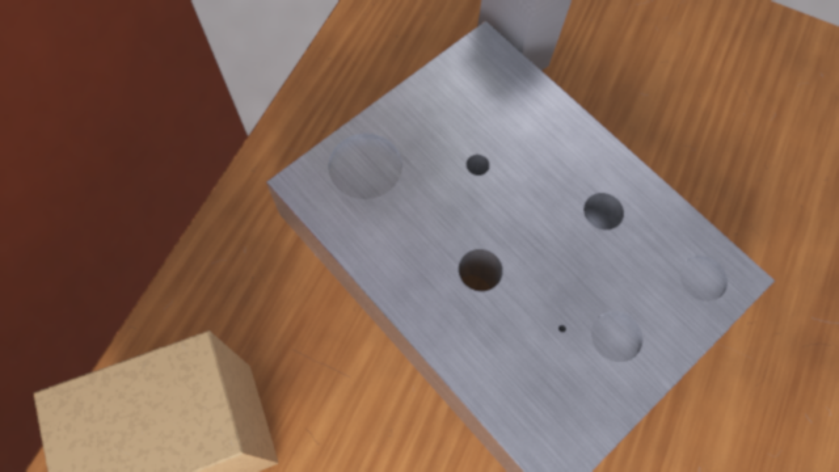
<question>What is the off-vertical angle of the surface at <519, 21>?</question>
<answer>0 deg</answer>
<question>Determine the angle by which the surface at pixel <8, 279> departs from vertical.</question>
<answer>0 deg</answer>
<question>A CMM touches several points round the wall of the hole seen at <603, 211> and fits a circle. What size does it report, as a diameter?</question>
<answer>2 cm</answer>
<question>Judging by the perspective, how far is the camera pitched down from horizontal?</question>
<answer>69 deg</answer>
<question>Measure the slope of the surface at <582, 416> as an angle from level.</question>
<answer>0 deg</answer>
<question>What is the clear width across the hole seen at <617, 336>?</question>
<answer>3 cm</answer>
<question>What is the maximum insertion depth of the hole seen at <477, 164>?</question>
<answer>2 cm</answer>
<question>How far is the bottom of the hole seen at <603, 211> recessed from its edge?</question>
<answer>2 cm</answer>
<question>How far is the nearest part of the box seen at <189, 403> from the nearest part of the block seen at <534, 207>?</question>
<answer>7 cm</answer>
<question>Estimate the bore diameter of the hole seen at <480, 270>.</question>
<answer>2 cm</answer>
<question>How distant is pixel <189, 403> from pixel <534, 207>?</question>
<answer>20 cm</answer>
